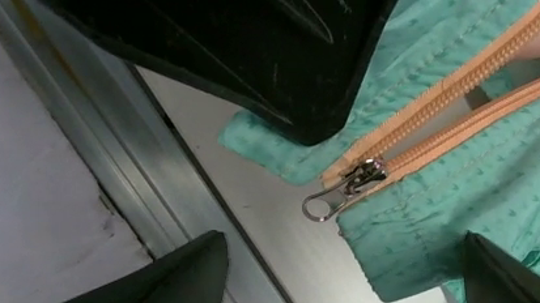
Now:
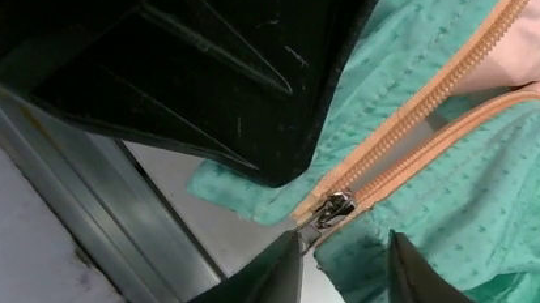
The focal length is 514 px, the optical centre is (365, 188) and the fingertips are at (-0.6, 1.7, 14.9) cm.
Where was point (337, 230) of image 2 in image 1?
[364, 198]
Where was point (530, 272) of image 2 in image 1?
out of view
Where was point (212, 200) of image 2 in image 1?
[242, 153]
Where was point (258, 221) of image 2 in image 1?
[285, 179]
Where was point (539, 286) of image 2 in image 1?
out of view
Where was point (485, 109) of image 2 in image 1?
[531, 89]
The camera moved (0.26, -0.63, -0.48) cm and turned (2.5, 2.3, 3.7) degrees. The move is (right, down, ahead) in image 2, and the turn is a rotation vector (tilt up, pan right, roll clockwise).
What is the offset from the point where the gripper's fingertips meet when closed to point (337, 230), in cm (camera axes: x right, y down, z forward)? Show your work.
Match in image 1: (364, 198)
Lens distortion: small
With the camera's turn undone = (364, 198) rotated by (-2.5, -2.3, -3.7) degrees = (345, 221)
Disparity in y = 221 - 230 = -9 px, too small to triangulate
Depth ≈ 14.9 cm
Right of the camera = (x - centre x) × depth / focal length = (337 - 365) × 14.9 / 514 = -0.8 cm
Down from the camera = (y - centre y) × depth / focal length = (230 - 188) × 14.9 / 514 = 1.2 cm
From the fingertips = (right, down, depth) - fingertips = (-0.8, 1.2, 14.9) - (-0.6, 1.7, 14.9) = (-0.2, -0.5, 0.0) cm
Between the fingers? yes
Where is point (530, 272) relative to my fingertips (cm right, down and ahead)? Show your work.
Match in image 1: out of view, so can't triangulate
Depth ≈ 24.2 cm
Right of the camera = (x - centre x) × depth / focal length = (530 - 365) × 24.2 / 514 = 7.8 cm
Down from the camera = (y - centre y) × depth / focal length = (272 - 188) × 24.2 / 514 = 4.0 cm
From the fingertips = (right, down, depth) - fingertips = (7.8, 4.0, 24.2) - (-0.6, 1.7, 14.9) = (8.4, 2.3, 9.3) cm
Between the fingers? no
